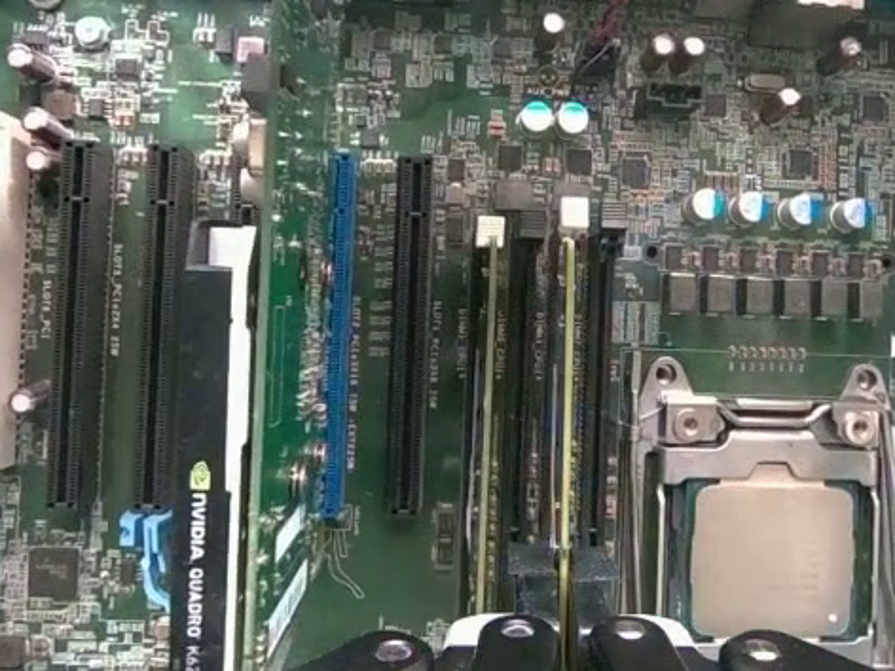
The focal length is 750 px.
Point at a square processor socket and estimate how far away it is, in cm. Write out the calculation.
Location: (772, 535)
Edges: (691, 552), (854, 552)
Span in the image = 854 - 691 = 163 px
True span: about 4.4 cm
Distance = focal length * true span / span in the image = 750 * 4.4 / 163 = 20.2 cm
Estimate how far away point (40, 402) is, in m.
0.182
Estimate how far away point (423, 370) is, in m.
0.188
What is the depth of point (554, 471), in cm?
18.7
